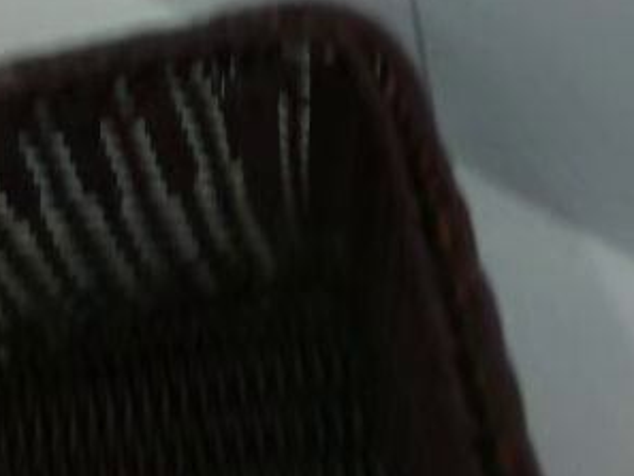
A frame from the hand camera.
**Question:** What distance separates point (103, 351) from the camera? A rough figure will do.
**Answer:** About 45 cm from the camera.

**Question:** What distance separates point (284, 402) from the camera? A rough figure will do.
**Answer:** About 42 cm from the camera.

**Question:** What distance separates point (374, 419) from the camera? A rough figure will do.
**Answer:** About 41 cm from the camera.

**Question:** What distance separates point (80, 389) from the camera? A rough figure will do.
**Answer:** About 44 cm from the camera.

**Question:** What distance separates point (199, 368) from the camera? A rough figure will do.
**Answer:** About 44 cm from the camera.

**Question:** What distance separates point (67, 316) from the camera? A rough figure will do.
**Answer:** About 46 cm from the camera.

